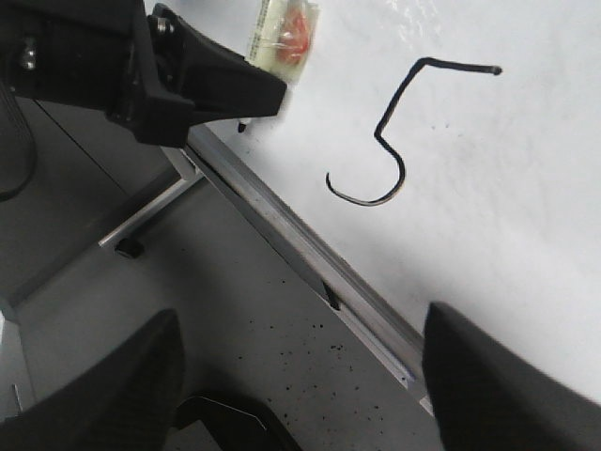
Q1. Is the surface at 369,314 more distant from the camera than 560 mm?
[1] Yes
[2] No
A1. [2] No

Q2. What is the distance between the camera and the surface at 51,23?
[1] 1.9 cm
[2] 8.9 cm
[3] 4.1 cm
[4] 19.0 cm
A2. [4] 19.0 cm

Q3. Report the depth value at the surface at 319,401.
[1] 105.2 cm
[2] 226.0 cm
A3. [1] 105.2 cm

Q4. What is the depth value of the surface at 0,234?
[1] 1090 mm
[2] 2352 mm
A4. [1] 1090 mm

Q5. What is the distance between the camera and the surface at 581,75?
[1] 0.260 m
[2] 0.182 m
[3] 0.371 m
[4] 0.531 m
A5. [2] 0.182 m

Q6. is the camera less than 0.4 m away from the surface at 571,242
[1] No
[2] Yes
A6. [2] Yes

